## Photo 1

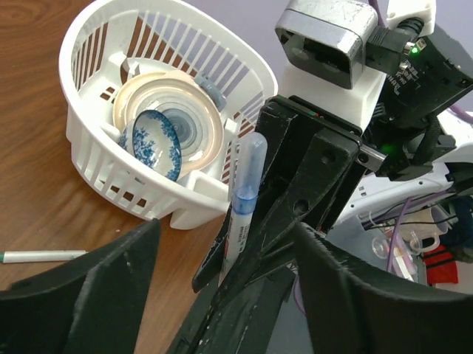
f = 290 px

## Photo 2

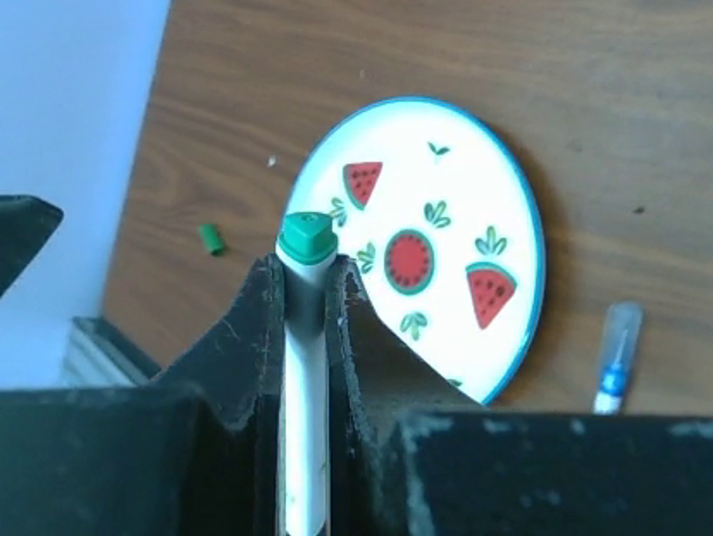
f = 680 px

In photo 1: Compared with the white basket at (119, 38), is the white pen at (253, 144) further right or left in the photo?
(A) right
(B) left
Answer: (A) right
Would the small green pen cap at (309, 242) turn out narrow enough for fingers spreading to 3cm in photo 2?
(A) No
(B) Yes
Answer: (B) Yes
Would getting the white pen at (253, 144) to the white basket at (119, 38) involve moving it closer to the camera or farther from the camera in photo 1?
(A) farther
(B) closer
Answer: (A) farther
